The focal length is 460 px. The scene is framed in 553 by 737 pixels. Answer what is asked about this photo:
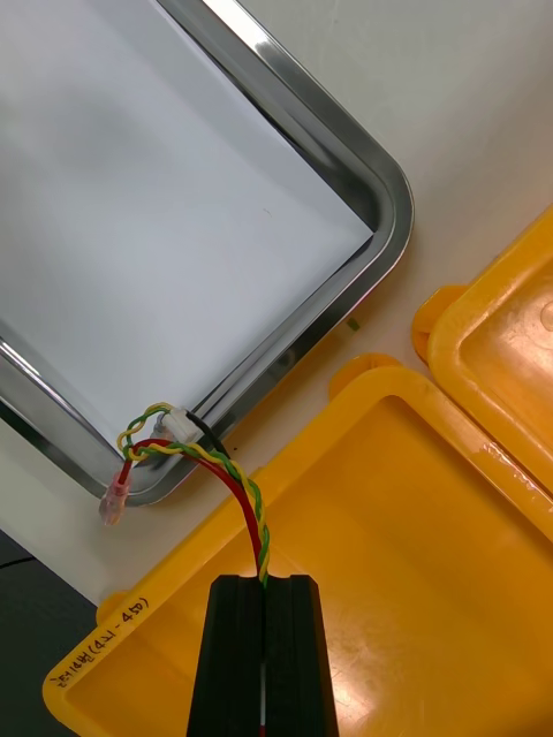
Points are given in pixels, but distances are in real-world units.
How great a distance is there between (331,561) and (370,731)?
0.511 ft

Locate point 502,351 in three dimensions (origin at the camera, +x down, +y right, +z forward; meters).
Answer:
(-0.010, 0.142, 0.272)

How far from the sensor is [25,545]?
336 millimetres

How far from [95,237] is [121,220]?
20 millimetres

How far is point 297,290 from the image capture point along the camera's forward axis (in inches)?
10.61

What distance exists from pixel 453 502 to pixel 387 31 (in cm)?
27.9

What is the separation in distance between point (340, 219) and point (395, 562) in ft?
0.753

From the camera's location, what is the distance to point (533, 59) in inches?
9.27

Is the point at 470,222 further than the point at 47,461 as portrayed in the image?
No

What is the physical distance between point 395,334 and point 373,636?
0.726 feet

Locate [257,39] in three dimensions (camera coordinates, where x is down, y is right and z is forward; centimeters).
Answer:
(-15.8, -0.4, 21.6)

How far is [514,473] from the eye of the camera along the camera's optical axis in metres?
0.221

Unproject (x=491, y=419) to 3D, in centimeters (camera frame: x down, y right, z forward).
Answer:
(2.5, 10.7, 21.6)

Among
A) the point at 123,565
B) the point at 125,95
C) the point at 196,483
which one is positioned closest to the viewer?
the point at 125,95

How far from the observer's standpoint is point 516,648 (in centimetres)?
32.1

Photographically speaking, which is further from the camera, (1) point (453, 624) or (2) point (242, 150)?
(1) point (453, 624)

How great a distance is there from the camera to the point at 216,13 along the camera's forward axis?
215mm

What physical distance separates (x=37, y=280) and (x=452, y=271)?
25.2 centimetres

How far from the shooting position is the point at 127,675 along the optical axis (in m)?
0.317

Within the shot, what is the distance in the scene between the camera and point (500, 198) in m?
0.253

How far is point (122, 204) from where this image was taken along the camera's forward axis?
266 millimetres

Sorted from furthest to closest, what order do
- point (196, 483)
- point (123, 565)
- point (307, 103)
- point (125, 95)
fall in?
point (123, 565), point (196, 483), point (125, 95), point (307, 103)

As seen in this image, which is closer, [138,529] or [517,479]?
[517,479]
